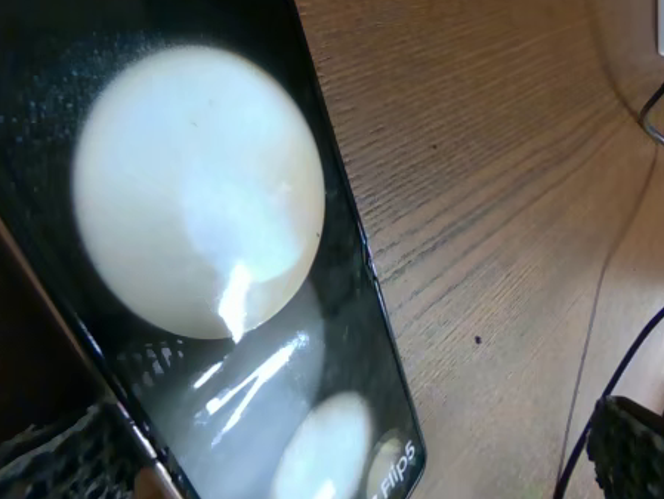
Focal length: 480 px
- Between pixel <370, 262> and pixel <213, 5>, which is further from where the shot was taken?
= pixel <370, 262>
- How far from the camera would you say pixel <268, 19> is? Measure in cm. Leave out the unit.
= 10.4
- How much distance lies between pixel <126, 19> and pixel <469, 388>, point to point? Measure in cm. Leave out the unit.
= 16.9
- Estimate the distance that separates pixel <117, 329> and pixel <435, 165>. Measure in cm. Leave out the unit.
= 11.3
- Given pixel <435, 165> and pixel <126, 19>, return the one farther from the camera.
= pixel <435, 165>
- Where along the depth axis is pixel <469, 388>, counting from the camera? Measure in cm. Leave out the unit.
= 19.0
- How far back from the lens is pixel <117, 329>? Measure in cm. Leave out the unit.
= 8.6
